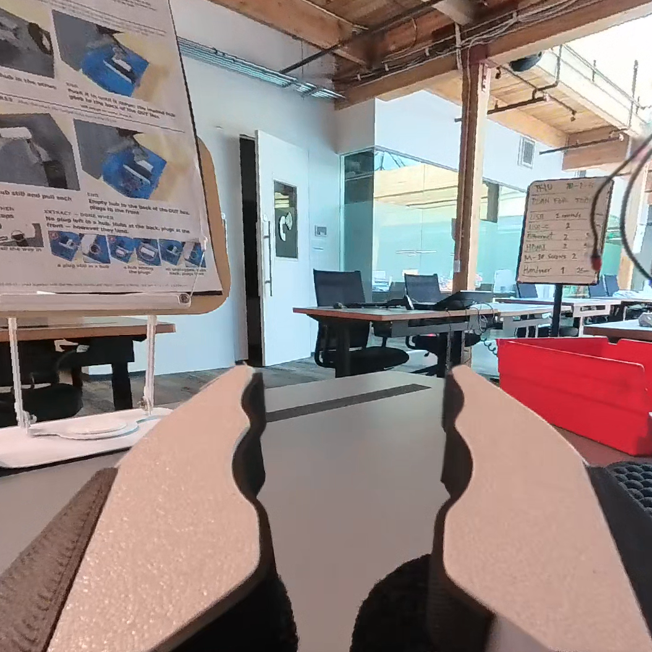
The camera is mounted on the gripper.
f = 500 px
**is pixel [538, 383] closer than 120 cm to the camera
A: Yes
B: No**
A

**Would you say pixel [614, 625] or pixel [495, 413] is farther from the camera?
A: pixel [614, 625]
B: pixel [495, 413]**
B

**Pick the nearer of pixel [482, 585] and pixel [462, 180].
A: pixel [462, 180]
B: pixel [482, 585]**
B

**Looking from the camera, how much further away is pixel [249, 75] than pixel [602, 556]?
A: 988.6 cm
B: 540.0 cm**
B

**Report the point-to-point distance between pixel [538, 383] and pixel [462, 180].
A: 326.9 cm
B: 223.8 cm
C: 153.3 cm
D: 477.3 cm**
D

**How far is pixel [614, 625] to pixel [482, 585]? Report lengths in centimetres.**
1.7 cm

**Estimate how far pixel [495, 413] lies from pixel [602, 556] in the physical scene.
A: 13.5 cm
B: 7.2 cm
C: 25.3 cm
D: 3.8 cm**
D

